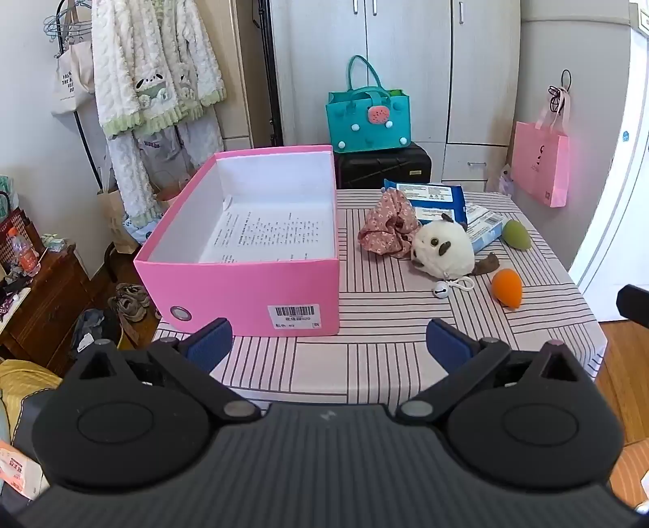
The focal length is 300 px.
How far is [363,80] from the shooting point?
3.416ft

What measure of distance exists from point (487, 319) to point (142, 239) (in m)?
1.349

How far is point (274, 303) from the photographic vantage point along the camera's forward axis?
0.918 feet

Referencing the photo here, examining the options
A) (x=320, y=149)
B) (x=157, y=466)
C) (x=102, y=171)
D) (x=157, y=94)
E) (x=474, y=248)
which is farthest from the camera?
(x=102, y=171)

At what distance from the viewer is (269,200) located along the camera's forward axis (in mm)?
523

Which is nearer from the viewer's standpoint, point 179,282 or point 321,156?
point 179,282

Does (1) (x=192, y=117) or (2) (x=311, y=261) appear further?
(1) (x=192, y=117)

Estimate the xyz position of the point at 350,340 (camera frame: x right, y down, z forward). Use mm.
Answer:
(26, 96, 314)

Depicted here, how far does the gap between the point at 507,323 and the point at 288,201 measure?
394 mm

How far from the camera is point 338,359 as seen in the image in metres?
0.295

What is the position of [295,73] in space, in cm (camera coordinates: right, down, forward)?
(-12.0, -68.0, 102.1)

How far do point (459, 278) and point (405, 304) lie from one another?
0.089 meters

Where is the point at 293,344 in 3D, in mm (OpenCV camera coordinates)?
(-35, 100, 312)

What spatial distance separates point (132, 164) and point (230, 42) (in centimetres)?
65.8

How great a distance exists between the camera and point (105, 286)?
4.202 feet

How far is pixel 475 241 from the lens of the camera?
0.406m

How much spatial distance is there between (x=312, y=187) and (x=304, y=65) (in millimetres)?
782

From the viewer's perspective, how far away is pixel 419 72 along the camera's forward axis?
101.5 centimetres

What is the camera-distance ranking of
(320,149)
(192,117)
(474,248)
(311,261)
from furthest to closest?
1. (192,117)
2. (320,149)
3. (474,248)
4. (311,261)

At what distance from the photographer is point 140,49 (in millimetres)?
654

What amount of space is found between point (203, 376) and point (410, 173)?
1.093 metres

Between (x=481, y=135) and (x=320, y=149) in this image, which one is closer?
(x=320, y=149)

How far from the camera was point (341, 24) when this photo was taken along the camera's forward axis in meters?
0.899
